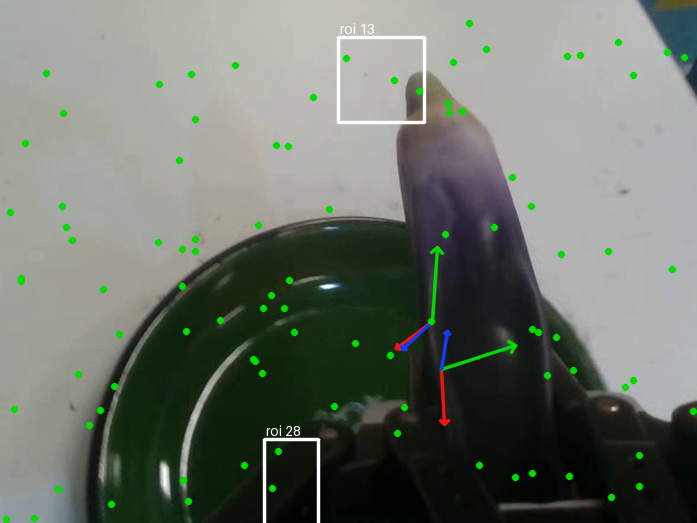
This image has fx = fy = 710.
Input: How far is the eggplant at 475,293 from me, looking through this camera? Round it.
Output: Around 16 centimetres
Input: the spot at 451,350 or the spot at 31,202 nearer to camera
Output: The spot at 451,350
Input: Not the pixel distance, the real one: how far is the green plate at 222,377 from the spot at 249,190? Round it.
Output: Around 11 centimetres
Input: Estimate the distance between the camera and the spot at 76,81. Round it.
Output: Around 39 centimetres
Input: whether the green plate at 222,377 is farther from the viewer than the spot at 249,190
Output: No
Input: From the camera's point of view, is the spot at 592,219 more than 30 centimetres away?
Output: Yes
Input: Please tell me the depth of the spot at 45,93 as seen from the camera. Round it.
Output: Around 38 centimetres
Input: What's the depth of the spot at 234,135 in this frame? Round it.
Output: Around 39 centimetres
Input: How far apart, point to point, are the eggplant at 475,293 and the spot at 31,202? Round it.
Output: Around 27 centimetres
